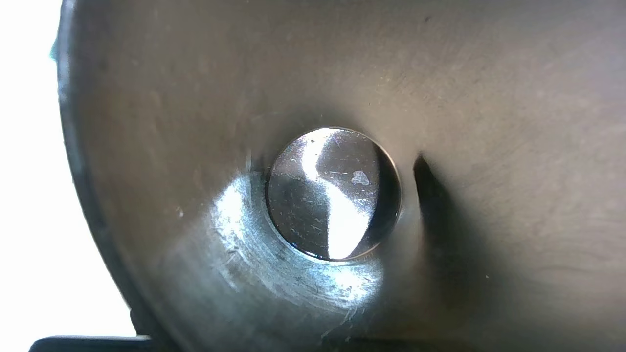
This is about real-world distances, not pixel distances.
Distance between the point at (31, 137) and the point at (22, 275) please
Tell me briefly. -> Best guess: 5.8cm.
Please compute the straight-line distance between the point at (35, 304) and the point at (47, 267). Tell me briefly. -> It's about 1.4cm.
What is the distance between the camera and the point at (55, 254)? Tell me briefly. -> 12.8cm or so.
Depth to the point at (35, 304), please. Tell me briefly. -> 12.3cm from the camera.
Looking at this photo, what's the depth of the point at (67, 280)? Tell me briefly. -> The depth is 12.6cm.
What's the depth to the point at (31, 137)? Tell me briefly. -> About 13.6cm from the camera.
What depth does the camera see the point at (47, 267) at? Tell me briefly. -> It's about 12.7cm away.
